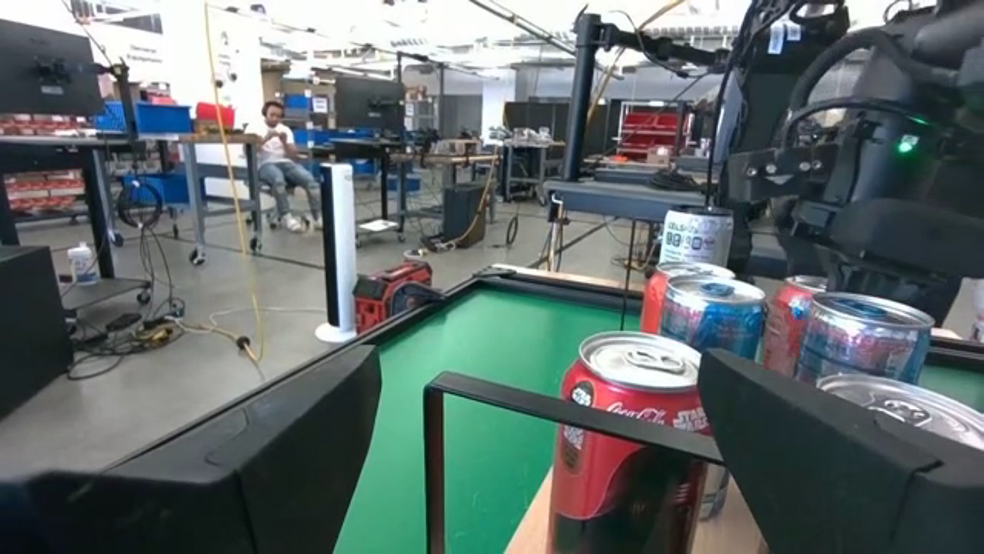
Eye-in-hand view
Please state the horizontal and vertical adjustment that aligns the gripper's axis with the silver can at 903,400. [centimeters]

14.0 right / 4.8 down

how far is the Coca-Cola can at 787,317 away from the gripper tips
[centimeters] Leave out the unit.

21.1

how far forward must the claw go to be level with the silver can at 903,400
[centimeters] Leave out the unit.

6.0

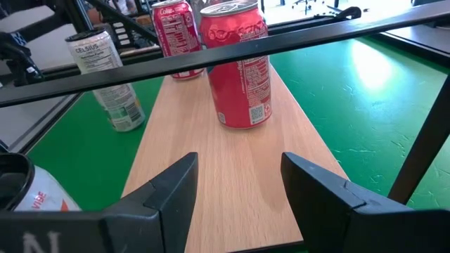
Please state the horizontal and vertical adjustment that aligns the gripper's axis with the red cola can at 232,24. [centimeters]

0.4 left / 7.0 up

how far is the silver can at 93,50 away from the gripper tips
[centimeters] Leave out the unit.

30.6

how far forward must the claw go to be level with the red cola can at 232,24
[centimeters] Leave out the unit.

12.3

